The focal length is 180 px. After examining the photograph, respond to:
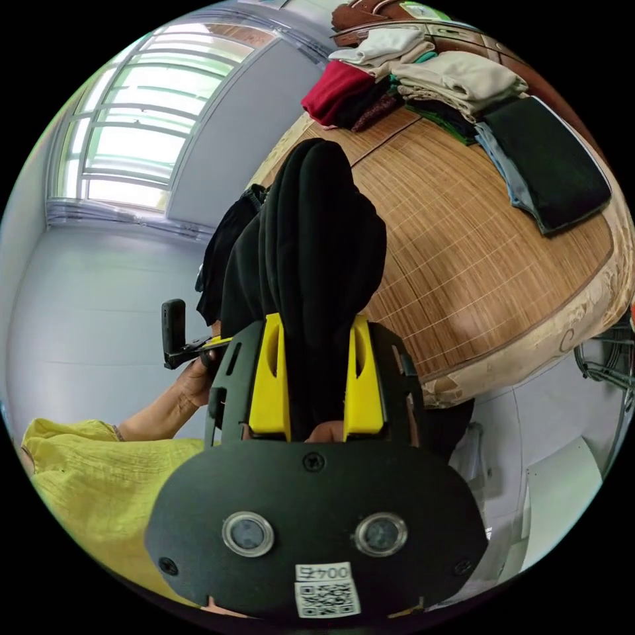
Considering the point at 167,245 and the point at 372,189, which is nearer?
the point at 372,189

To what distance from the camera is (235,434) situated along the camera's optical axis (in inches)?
2.20

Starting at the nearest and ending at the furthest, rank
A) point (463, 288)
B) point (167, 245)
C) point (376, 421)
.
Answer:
1. point (376, 421)
2. point (463, 288)
3. point (167, 245)

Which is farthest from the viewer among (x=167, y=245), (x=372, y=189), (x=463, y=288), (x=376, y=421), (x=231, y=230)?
(x=167, y=245)

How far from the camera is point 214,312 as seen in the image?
3.853 ft

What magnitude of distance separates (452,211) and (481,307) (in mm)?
215

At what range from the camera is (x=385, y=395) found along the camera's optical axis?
6.9cm

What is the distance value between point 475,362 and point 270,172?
128.4cm

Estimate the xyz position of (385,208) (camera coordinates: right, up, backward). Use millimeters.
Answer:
(178, 294, -397)

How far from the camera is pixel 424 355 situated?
1.081 ft

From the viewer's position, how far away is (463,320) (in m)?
0.278

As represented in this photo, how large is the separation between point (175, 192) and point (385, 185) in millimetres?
2311

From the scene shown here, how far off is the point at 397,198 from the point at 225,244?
2.452 feet

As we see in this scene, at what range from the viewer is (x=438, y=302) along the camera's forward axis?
1.035 feet

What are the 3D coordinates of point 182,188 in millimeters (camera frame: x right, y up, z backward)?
(-1479, 1494, -1365)

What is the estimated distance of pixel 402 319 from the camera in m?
0.369

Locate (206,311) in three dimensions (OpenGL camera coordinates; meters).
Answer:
(-0.782, 0.087, -1.168)

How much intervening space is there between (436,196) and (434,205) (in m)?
0.026

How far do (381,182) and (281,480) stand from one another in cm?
59.7

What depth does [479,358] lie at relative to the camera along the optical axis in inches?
9.87

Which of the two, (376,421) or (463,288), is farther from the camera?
(463,288)

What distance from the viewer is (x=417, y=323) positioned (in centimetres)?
34.5
